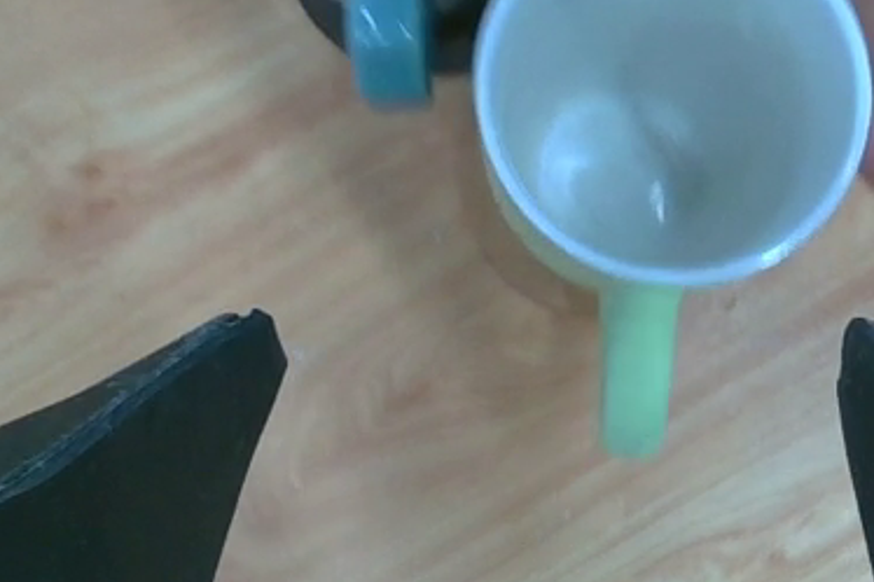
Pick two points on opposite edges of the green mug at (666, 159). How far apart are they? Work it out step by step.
True span ≈ 7.8 cm
Edges: (513, 226), (869, 72)
Apparent span = √((869 - 513)² + (226 - 72)²) = 388 px
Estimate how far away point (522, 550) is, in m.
0.292
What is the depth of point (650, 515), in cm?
29.7
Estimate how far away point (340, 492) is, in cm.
29.2
